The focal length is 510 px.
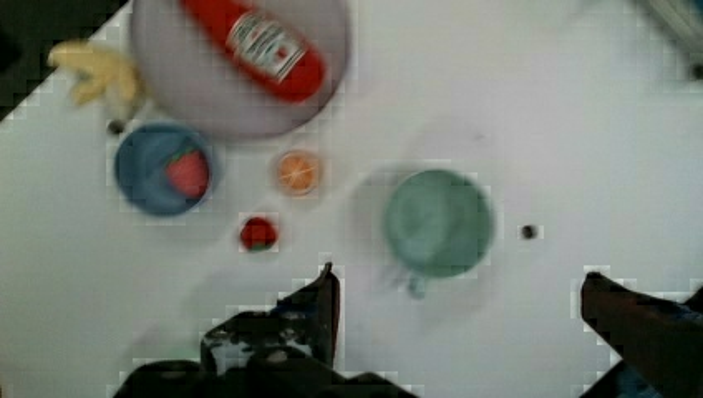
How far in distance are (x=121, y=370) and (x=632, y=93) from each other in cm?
69.8

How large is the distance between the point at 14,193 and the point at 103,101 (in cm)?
16.0

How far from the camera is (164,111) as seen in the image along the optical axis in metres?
0.603

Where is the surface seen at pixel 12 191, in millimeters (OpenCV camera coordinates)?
(-425, -2, 628)

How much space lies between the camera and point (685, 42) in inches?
23.87

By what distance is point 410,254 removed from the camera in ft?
1.957

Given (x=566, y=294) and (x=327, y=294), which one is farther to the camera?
(x=566, y=294)

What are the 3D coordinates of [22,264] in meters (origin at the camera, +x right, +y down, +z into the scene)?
(-0.412, 0.087, 0.627)

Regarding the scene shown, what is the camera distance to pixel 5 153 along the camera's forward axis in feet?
2.062

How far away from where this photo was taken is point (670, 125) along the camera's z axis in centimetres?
61.0

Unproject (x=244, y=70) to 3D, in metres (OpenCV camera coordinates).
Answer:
(-0.129, -0.138, 0.574)

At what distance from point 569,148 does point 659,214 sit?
0.131 meters

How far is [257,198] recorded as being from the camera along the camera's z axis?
616mm

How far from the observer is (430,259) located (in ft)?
1.948

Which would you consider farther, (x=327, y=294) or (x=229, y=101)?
(x=229, y=101)

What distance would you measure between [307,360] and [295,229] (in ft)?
1.709

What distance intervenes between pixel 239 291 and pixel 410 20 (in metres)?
0.387

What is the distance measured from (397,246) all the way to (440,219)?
0.061 meters

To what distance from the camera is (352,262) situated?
2.019 ft

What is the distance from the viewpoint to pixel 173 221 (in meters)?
0.621

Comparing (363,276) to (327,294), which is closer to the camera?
(327,294)
